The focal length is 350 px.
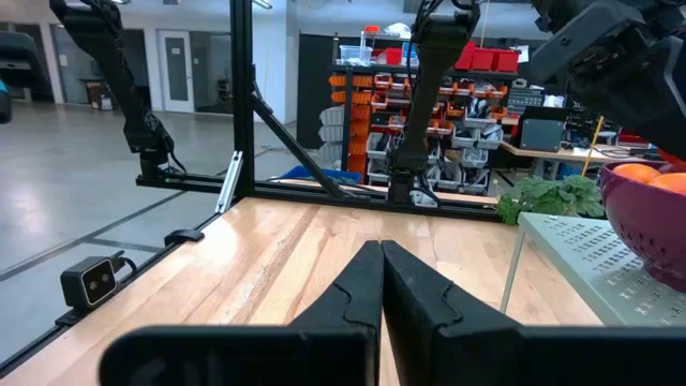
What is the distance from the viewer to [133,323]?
38.8 cm

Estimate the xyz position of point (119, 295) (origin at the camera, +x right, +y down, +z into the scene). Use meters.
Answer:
(-0.282, 0.125, 0.431)

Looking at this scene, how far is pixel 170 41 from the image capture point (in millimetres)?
4541

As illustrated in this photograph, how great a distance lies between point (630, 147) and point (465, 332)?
10.409 ft

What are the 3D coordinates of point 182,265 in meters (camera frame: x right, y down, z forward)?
(-0.240, 0.103, 0.511)

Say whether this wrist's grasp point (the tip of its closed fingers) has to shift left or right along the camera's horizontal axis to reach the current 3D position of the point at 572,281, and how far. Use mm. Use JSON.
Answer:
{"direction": "right", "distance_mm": 157}

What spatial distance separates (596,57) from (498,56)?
222.5 centimetres

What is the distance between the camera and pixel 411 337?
0.073 metres

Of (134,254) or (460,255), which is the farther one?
(134,254)

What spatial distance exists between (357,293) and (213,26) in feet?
17.232

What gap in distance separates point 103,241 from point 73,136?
3536mm

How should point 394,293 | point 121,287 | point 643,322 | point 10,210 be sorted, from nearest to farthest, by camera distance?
point 394,293 < point 643,322 < point 121,287 < point 10,210

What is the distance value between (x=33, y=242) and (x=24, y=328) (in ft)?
3.027

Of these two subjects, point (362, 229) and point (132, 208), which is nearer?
point (362, 229)

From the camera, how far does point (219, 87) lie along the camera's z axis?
4.698 metres

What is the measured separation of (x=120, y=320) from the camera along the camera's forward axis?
15.45 inches

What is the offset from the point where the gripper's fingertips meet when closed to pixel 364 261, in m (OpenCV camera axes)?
(-0.005, -0.002, -0.021)

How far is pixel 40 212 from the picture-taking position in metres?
2.508

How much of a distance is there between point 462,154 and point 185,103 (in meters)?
3.982

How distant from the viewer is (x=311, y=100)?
3.881 metres

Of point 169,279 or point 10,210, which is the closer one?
point 169,279

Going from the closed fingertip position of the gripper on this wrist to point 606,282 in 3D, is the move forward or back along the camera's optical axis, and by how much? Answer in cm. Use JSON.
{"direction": "forward", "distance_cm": 13.0}

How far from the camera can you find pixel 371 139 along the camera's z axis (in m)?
2.616

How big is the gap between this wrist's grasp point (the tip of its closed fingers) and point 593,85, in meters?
0.230

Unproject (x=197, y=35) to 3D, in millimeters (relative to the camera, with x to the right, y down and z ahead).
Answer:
(-1932, -2104, 4534)

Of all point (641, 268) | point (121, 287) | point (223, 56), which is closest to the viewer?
point (641, 268)

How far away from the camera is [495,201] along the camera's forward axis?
2.801 ft
